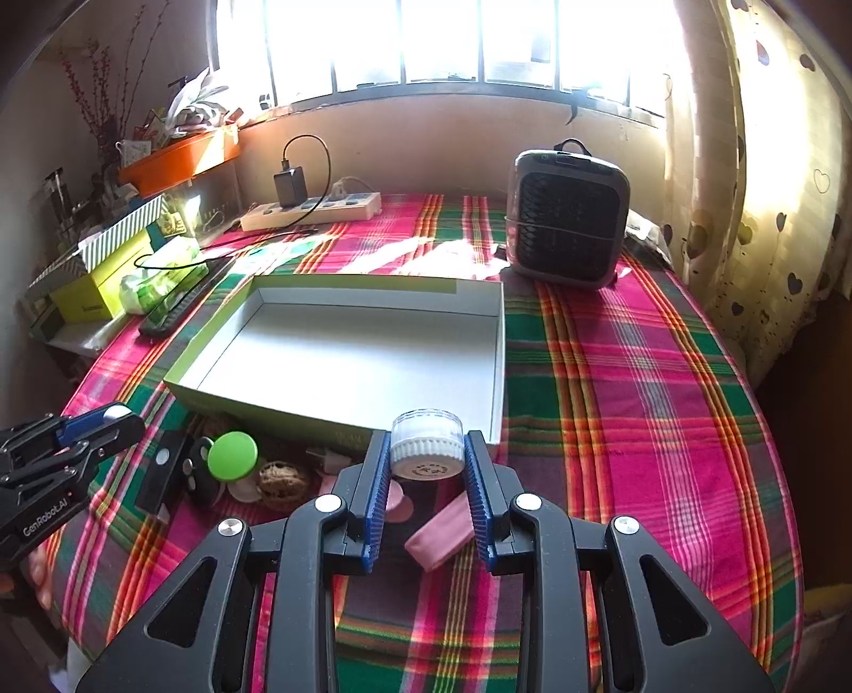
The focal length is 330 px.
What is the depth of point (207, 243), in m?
0.492
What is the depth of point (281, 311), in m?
0.296
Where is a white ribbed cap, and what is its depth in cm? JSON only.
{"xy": [427, 438], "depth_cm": 10.5}
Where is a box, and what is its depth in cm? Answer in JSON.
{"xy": [324, 359], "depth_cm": 24.7}
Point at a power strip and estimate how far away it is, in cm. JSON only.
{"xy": [359, 205], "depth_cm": 44.9}
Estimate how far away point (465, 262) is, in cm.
34.6
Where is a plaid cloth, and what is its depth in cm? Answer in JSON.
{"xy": [631, 412], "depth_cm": 19.7}
